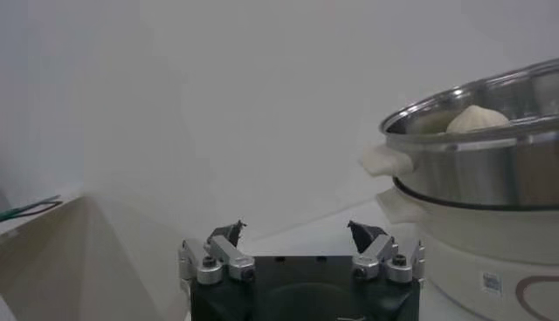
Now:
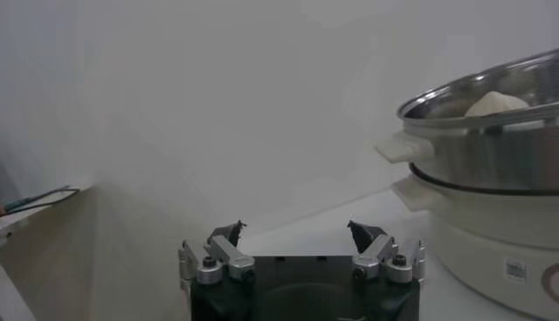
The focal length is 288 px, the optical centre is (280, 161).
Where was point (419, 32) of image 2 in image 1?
[406, 45]
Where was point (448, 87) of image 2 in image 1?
[429, 101]
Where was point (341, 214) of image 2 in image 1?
[330, 223]
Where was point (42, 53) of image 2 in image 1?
[33, 64]
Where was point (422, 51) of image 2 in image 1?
[409, 63]
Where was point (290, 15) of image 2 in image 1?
[279, 28]
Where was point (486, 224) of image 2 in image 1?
[463, 237]
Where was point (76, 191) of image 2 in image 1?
[66, 201]
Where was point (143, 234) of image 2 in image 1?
[134, 244]
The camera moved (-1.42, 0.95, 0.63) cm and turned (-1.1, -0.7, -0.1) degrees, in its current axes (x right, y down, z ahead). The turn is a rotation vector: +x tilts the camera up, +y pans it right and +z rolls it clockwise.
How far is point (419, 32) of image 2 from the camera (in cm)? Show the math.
In image 1: (406, 45)
Lens distortion: small
Corrected for the turn = (406, 45) rotated by (1.1, 0.7, 0.1) degrees = (411, 38)
Shift in x = 411 - 419 = -8 px, too small to triangulate
Estimated depth ~ 60.2 cm
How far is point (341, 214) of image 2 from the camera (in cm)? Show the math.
In image 1: (330, 223)
Lens distortion: small
Corrected for the turn = (330, 223) rotated by (1.1, 0.7, 0.1) degrees = (333, 217)
Shift in x = 333 - 341 = -8 px, too small to triangulate
Estimated depth ~ 64.3 cm
